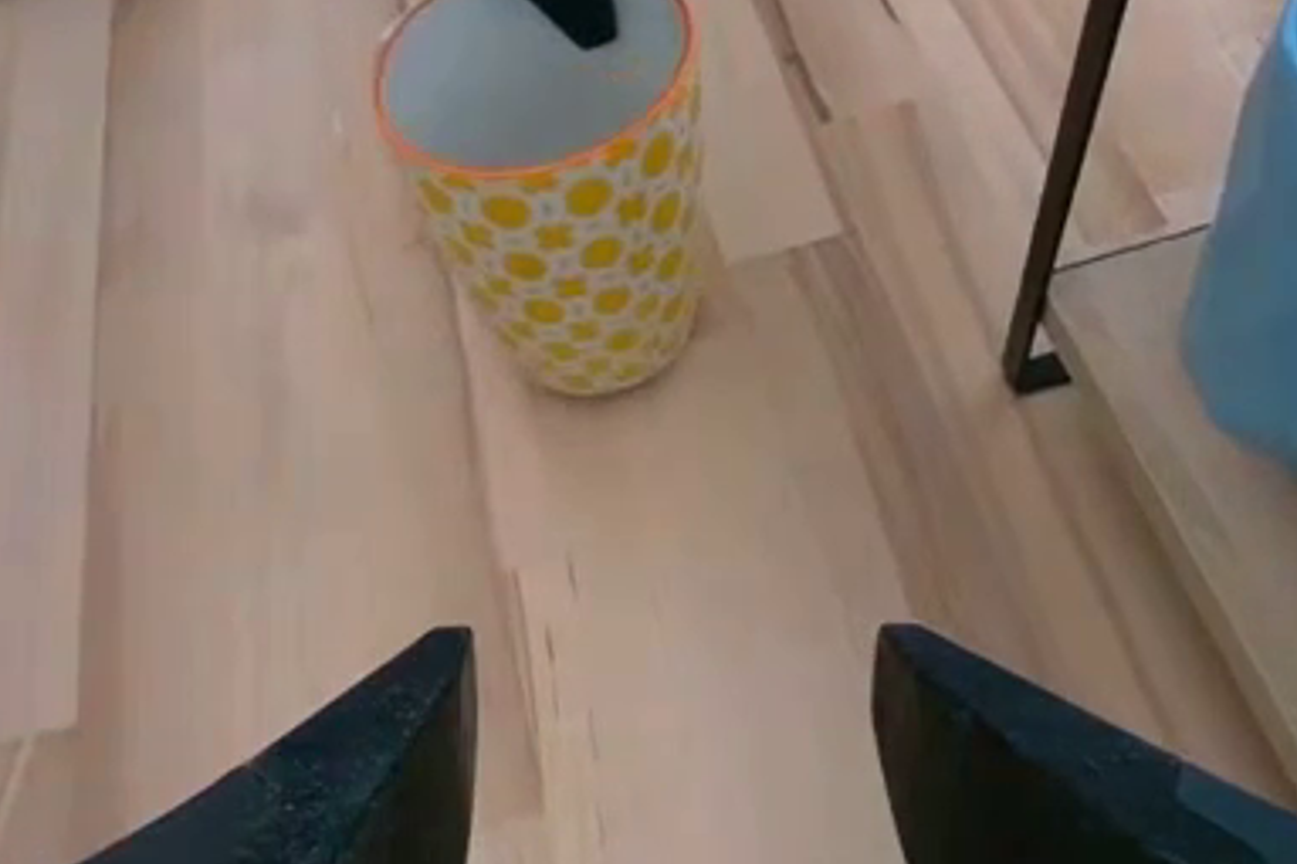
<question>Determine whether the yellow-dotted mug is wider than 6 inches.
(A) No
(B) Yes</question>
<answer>(A) No</answer>
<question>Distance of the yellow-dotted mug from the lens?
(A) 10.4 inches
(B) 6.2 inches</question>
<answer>(A) 10.4 inches</answer>
